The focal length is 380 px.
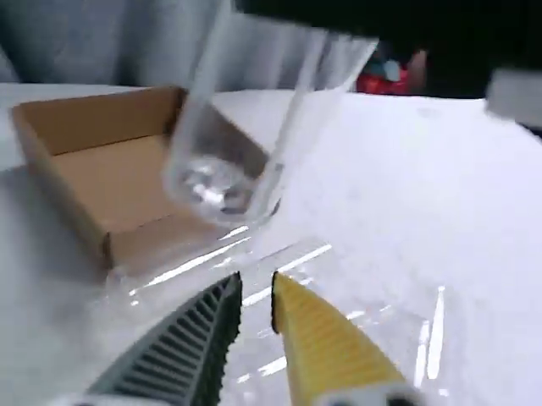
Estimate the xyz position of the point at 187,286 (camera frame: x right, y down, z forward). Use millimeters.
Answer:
(-58, 57, 266)

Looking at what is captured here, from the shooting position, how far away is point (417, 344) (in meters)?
0.268

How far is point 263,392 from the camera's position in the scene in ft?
0.714

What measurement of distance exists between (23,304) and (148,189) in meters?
0.132

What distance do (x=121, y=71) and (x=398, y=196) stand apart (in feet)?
1.069

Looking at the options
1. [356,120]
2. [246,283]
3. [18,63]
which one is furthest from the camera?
[356,120]

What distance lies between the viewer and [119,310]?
0.793 ft

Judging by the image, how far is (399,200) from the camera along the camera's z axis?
0.388 meters

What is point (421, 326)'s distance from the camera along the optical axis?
0.919ft

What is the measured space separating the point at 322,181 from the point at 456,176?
0.585 ft

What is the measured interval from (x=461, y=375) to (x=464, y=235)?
0.153 m

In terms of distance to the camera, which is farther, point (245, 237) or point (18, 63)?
point (18, 63)

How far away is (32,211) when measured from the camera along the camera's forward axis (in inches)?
11.15

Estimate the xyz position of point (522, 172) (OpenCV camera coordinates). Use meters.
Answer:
(0.326, -0.042, 0.497)

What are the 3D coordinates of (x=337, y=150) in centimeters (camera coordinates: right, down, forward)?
(7.5, -6.1, 43.2)

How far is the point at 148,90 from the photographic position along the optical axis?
0.341 meters

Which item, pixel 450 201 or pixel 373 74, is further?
pixel 373 74

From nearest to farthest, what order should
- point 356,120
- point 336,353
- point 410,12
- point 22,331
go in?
point 410,12 → point 336,353 → point 22,331 → point 356,120

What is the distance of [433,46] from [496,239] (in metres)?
0.372

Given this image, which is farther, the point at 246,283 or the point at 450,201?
the point at 450,201

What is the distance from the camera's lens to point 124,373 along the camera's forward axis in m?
0.083

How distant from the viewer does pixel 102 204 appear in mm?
301

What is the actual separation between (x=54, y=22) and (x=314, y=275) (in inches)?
13.32
